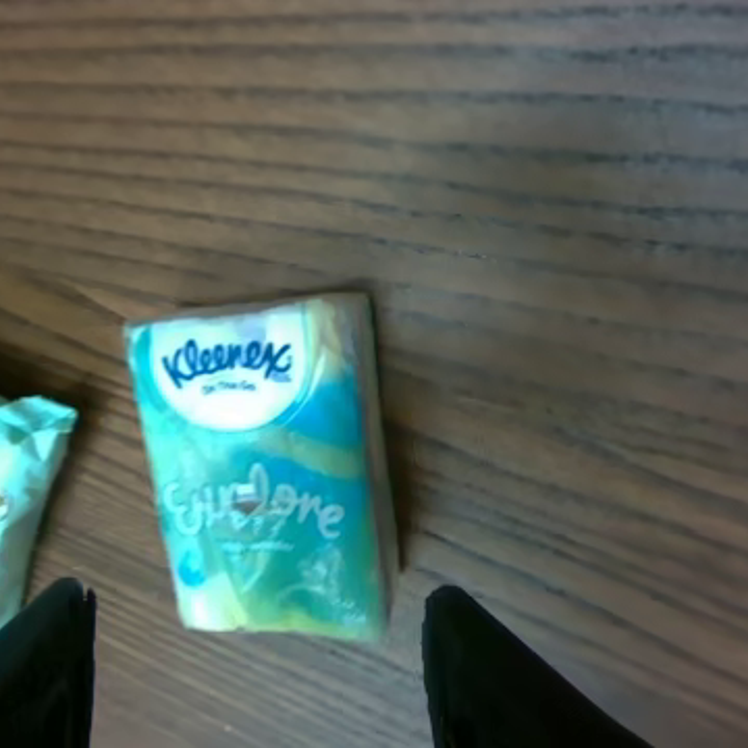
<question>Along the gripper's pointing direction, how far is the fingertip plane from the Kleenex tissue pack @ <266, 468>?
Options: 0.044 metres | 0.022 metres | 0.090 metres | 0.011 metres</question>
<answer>0.044 metres</answer>
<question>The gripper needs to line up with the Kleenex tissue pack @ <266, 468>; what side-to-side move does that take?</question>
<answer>Left 0.002 metres.</answer>
